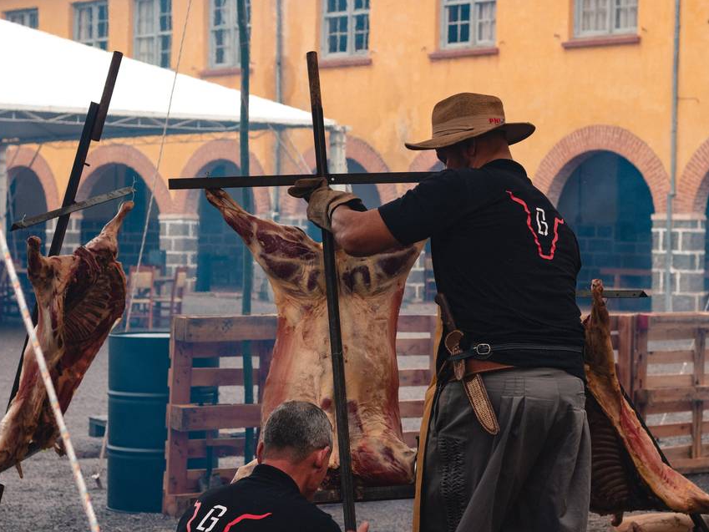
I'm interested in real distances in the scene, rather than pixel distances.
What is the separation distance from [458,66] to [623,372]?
87.0ft

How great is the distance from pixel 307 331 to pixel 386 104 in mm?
34195

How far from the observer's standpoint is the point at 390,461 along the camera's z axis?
7779 millimetres

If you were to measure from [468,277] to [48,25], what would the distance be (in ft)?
152

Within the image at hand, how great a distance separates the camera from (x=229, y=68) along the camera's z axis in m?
46.3

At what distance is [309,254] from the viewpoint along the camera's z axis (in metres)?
8.05

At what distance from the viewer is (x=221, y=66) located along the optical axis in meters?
47.1

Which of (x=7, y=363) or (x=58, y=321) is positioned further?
(x=7, y=363)

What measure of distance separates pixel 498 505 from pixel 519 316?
0.55m

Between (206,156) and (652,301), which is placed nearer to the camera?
(652,301)

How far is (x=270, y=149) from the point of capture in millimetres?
44873

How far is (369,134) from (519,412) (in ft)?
118

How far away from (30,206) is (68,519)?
43.3 metres

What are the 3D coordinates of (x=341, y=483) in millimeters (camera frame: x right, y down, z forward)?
(-38, 663, 7146)

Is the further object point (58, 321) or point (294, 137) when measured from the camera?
point (294, 137)

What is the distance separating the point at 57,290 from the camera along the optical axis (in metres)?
7.21

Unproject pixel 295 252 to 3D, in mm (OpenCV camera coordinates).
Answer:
(-204, -46, 8043)

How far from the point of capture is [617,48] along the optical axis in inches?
1492

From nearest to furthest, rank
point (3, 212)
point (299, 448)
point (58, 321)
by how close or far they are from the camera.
1. point (299, 448)
2. point (58, 321)
3. point (3, 212)

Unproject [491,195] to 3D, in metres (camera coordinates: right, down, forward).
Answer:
(0.40, -0.21, 6.78)

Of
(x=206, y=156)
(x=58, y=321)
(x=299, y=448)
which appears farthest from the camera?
(x=206, y=156)

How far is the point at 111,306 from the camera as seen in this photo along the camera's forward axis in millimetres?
7697

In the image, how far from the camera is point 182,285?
116 feet
